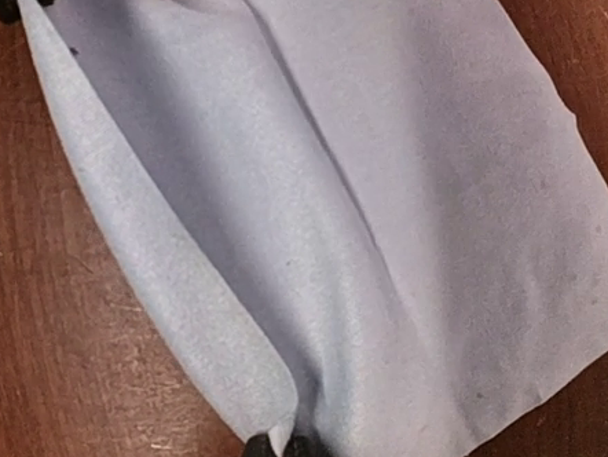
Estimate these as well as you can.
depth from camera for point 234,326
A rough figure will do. 10 centimeters.
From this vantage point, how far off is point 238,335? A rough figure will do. 10 centimeters.
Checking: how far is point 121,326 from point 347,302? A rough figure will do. 5 centimeters.
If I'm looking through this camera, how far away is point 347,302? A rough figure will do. 10 centimeters.
